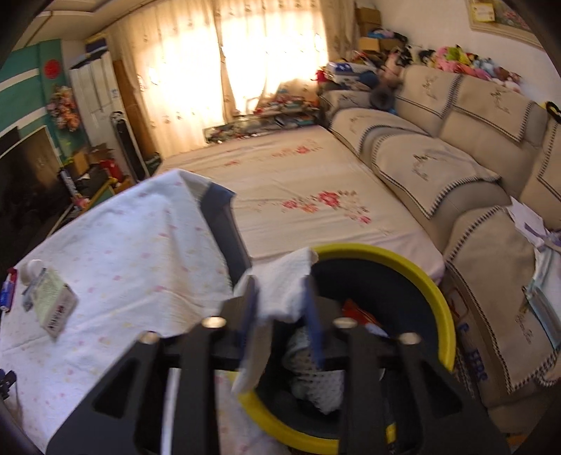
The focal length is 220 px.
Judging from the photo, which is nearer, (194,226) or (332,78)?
(194,226)

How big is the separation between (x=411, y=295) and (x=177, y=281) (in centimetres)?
26.7

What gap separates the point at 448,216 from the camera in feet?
2.073

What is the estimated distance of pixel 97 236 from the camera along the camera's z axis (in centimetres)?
25.9

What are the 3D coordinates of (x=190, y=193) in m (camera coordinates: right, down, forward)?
(-0.139, -0.058, 0.318)

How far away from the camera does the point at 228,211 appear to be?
18.62 inches

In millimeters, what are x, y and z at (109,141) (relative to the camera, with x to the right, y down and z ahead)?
(-1802, -946, 1619)

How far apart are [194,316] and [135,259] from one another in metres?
0.103

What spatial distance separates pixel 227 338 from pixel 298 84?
106.19 inches

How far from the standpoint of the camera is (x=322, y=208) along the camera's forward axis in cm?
105.4

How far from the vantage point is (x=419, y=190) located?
774 millimetres

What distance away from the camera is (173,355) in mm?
61

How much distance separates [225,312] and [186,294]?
0.509ft

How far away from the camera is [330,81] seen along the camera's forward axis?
1.736 metres

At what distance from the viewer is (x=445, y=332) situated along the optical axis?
0.486ft

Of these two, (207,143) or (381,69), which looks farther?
(207,143)
